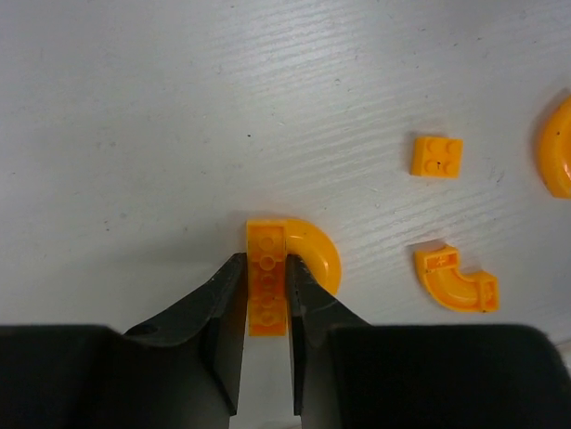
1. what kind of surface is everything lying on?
a plain light grey surface
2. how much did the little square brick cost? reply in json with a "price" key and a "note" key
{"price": null, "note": "can't tell the price from a photo"}
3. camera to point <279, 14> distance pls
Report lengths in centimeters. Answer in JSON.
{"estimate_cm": 13.9}
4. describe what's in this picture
a black gripper is around a long orange toy brick, with a few other orange pieces, some of them curved, scattered on a light grey surface.
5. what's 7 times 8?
it's 56
